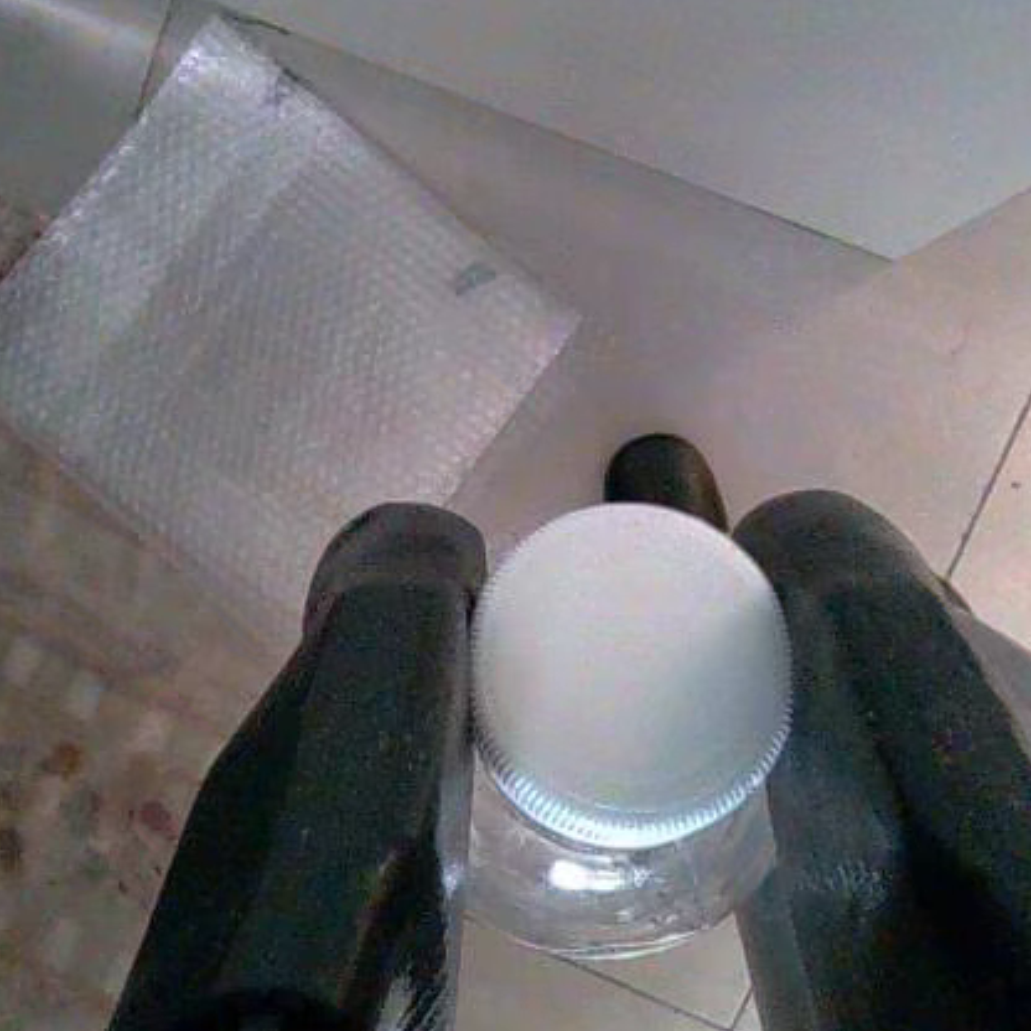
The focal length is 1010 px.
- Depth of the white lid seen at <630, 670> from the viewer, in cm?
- 8.1 centimetres from the camera.
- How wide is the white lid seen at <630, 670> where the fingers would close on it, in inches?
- 1.0 inches
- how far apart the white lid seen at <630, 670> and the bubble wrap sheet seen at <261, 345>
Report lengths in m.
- My estimate is 0.593 metres.
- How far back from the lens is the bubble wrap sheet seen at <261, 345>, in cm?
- Somewhere near 63.4 centimetres.
